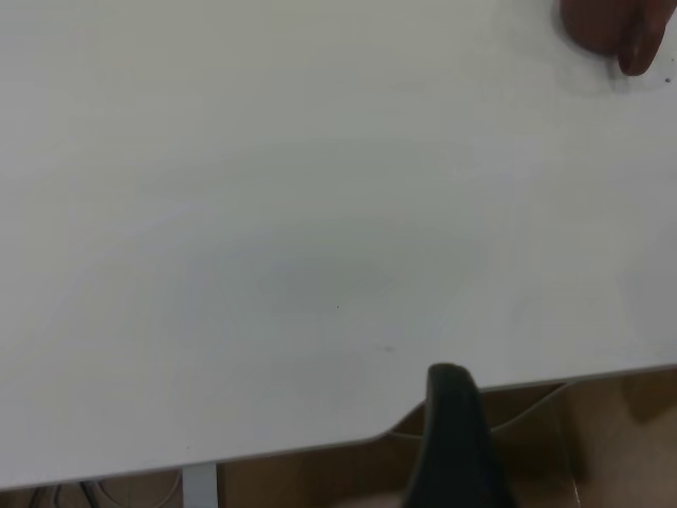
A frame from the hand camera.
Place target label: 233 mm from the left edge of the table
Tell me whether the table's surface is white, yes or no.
Yes, the table's surface is white.
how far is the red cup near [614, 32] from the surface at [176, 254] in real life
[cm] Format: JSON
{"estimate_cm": 37.0}
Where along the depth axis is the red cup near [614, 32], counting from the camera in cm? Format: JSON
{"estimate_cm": 49.9}
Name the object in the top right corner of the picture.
It is a reddish-brown mug, only partly in view.
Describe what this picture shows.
A mostly bare white tabletop is seen from above, with part of a reddish-brown mug at the top right, a dark blurry gripper part at the bottom, and a brown floor with some cables beyond the table's edge.
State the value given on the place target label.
The place target label gives 233 mm.
